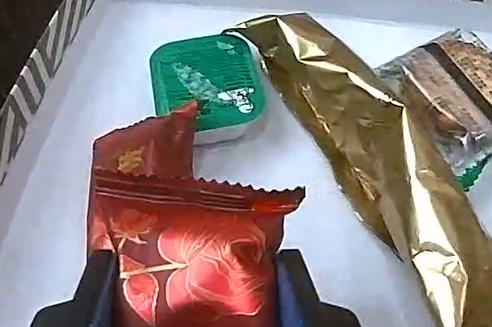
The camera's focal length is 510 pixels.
With x counting up from the image's left edge, would assigning the long gold packet at x=397, y=188's x to the red foil packet at x=189, y=320 by mistake give an x that is too small or too large? Too large.
If I pad the canvas so the striped box at x=1, y=162 ends up centred, which side needs the extra padding, left or right? Left.
With columns numbered from the left edge, is the column shift that would bring the striped box at x=1, y=162 to the centre negative or positive? Positive.
Suppose the picture is mirrored top-to-bottom. Is the long gold packet at x=397, y=188 then to the left or right of the red foil packet at x=189, y=320? Right.
If you convert top-origin pixel y to y-up coordinates using y' = height - y, which has the smaller y', the red foil packet at x=189, y=320 or the long gold packet at x=397, y=188? The red foil packet.
